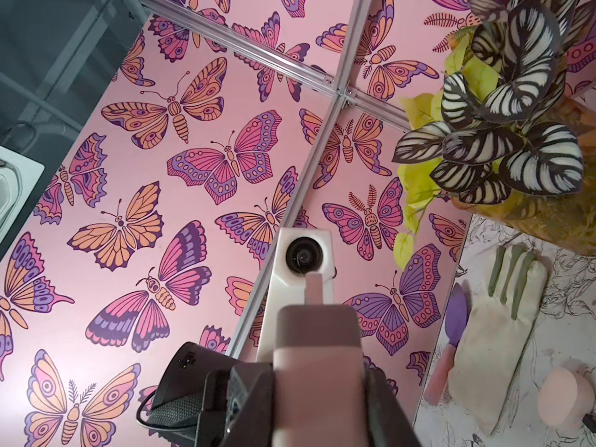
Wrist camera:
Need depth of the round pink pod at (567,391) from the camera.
About 12.9 inches

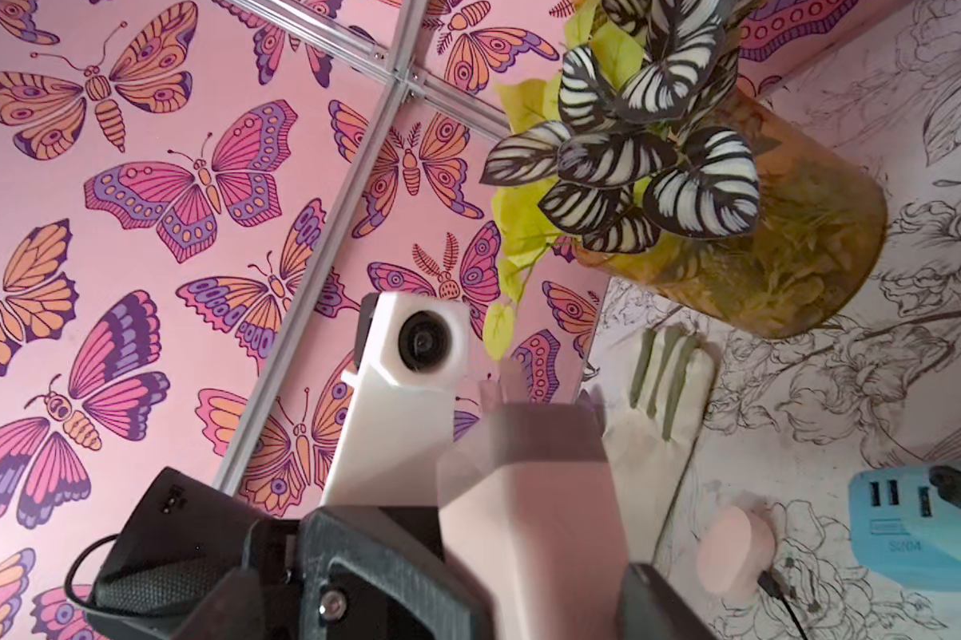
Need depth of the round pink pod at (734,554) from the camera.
About 14.5 inches

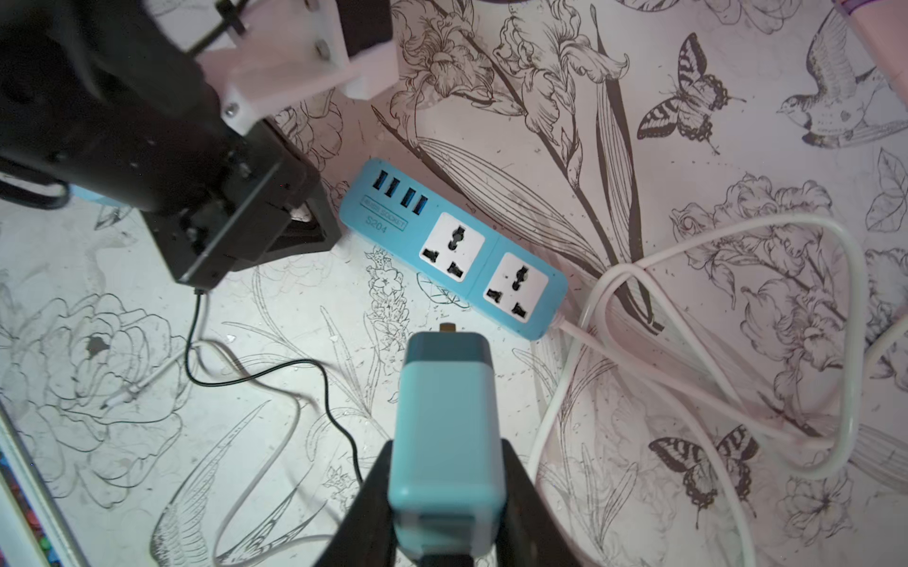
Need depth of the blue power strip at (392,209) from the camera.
About 8.4 inches

